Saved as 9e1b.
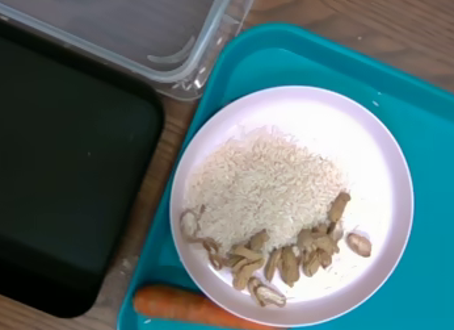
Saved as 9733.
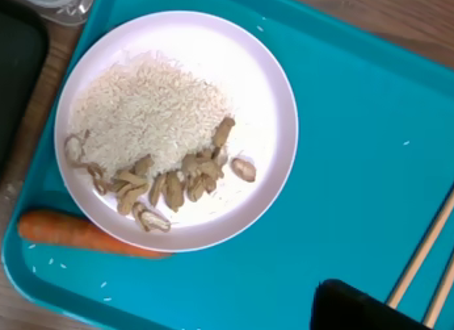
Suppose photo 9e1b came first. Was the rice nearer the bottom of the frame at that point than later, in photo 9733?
Yes.
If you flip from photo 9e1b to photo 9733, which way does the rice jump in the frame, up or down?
Up.
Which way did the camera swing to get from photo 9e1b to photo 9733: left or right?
Right.
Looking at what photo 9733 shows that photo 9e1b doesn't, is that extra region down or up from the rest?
Down.
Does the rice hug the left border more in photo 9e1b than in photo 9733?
No.
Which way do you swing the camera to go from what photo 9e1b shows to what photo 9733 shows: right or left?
Right.
